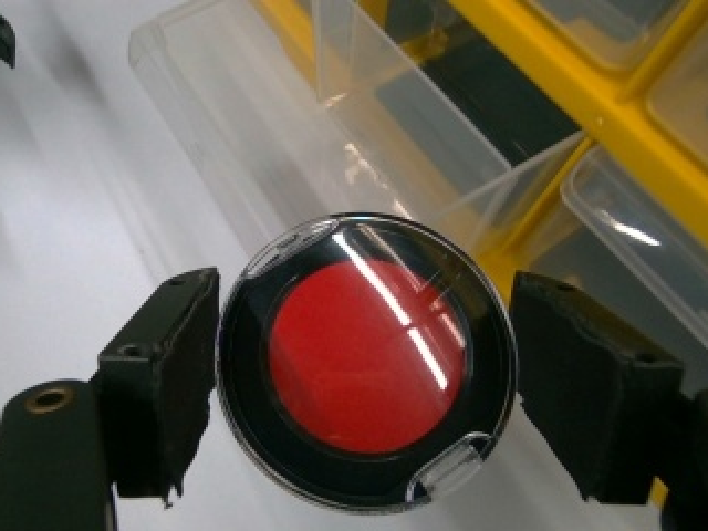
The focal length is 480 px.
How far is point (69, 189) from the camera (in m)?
0.264
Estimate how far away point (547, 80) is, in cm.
14.4
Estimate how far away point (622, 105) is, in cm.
13.0
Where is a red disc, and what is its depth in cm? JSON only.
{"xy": [366, 357], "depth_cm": 8.2}
